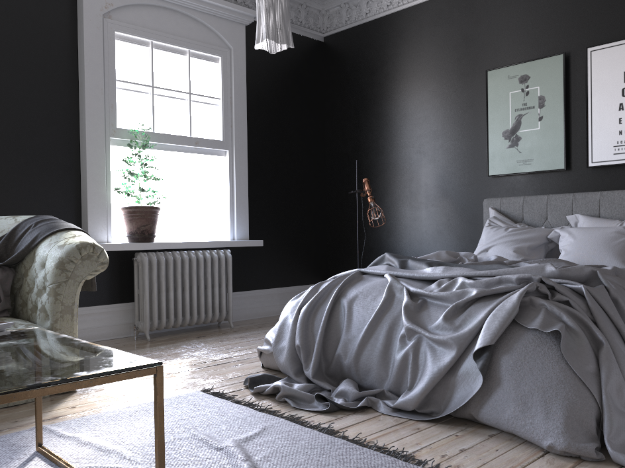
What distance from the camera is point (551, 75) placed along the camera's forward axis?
5485 millimetres

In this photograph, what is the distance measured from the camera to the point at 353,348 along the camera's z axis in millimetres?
3477

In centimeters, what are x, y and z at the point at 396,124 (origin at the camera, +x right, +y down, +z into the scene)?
(97, -127, 683)

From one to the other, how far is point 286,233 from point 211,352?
258cm

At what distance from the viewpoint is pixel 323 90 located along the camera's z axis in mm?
7641

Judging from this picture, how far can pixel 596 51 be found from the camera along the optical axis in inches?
205

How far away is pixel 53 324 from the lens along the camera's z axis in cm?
358

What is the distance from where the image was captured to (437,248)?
254 inches

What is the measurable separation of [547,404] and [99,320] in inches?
165

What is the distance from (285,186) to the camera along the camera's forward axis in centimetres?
715

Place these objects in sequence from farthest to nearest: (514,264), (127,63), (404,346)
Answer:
(127,63)
(514,264)
(404,346)

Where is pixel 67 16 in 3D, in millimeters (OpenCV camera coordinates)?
(-2215, -1974, 5328)

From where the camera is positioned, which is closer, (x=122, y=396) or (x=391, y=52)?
(x=122, y=396)

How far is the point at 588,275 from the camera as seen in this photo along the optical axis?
317 cm

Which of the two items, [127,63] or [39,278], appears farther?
[127,63]

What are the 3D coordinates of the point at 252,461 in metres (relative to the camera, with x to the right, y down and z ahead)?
(-0.25, 0.96, 2.46)

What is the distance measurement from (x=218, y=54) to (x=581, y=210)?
397cm

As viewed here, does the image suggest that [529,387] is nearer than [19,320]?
Yes

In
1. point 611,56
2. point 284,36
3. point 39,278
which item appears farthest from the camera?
point 611,56

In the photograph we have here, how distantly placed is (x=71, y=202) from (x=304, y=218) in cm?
293

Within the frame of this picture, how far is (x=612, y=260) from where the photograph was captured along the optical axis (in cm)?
441

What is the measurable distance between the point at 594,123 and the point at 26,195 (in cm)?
500

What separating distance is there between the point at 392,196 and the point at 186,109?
2529 millimetres
